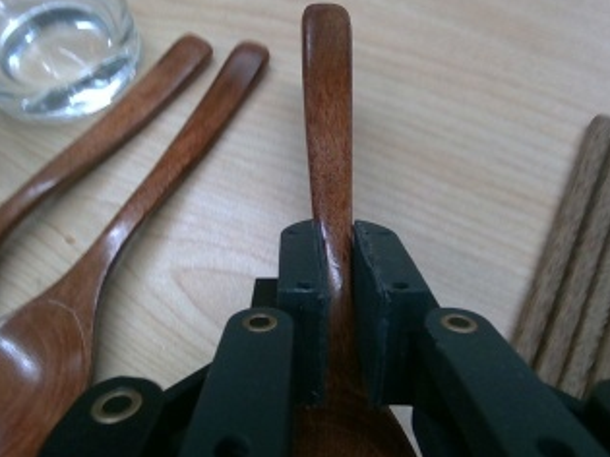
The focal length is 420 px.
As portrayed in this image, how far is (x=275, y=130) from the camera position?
16.0cm

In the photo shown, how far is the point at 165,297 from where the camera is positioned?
13.3cm

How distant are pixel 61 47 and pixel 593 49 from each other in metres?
0.207

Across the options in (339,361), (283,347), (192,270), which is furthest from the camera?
(192,270)

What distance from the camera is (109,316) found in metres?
0.130

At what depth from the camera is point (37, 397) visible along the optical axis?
0.111m

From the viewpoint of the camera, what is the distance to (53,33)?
0.136 m

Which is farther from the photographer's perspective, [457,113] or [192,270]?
[457,113]

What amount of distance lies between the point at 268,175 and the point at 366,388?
0.089m

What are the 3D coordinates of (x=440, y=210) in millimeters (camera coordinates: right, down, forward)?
(47, -6, 146)

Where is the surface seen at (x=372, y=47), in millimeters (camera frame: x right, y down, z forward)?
(29, -76, 177)

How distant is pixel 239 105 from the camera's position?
0.532ft

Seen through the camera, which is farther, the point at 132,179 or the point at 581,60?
the point at 581,60

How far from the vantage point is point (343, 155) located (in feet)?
0.330

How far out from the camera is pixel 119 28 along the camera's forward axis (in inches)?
6.08

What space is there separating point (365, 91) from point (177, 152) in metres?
0.077

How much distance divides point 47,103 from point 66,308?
80 mm

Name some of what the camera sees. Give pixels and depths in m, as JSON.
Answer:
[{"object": "wooden spoon", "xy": [330, 122], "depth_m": 0.102}]
